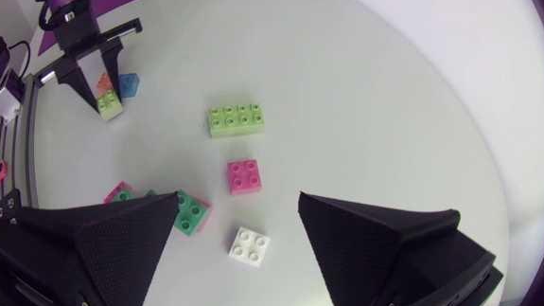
To nest the white brick seen at (250, 245) onto the blue brick seen at (127, 83), which horizontal direction must the white brick seen at (250, 245) move as the camera sees it: right or left? Left
Is the list [the small red brick seen at (247, 175), the blue brick seen at (127, 83)] already sorted by image x from smallest to largest, with x growing rightward? No
